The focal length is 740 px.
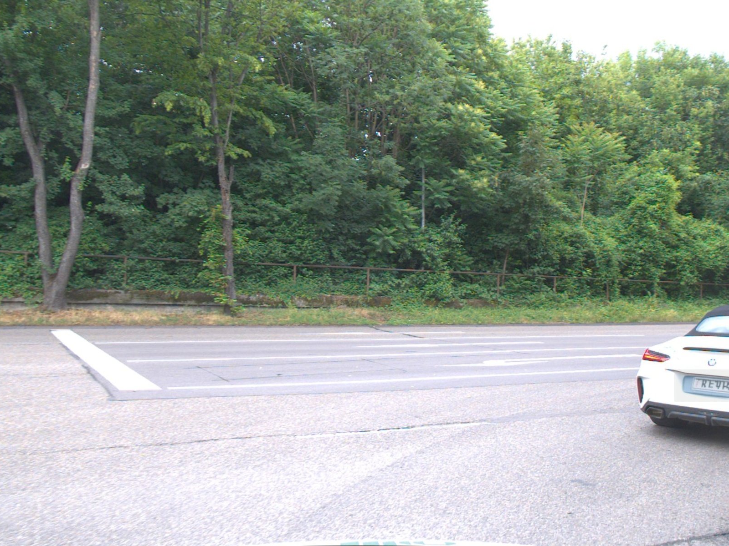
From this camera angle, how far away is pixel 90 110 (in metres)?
18.2

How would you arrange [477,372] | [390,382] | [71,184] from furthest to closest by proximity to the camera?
[71,184] → [477,372] → [390,382]

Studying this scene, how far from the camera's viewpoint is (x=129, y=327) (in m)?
18.2

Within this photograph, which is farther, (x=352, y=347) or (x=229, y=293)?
(x=229, y=293)

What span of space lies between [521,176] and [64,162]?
1417cm

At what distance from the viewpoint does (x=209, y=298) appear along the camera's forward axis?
20.9m

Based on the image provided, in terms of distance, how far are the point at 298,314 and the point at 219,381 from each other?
1079 cm

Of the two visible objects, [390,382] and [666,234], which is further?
[666,234]

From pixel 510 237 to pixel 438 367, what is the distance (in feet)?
46.3

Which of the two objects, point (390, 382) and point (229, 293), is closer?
point (390, 382)

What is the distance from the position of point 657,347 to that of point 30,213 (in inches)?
724

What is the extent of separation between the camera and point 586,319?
2493 cm

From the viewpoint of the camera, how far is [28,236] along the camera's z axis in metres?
19.6

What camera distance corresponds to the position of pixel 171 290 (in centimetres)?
2072

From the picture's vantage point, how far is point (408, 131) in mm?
26134

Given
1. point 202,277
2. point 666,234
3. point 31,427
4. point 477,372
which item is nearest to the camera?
point 31,427

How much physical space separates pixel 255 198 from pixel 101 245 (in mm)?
4696

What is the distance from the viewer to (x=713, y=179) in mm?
33096

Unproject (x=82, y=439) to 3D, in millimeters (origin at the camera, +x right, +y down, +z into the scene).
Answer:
(-2532, 1431, 6603)

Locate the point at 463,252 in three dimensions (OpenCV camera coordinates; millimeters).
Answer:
(3696, -730, 27442)

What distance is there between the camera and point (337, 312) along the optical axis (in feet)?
71.6

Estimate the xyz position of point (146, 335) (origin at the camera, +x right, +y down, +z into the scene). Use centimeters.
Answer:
(-510, 138, 1714)

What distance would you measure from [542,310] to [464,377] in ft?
48.2
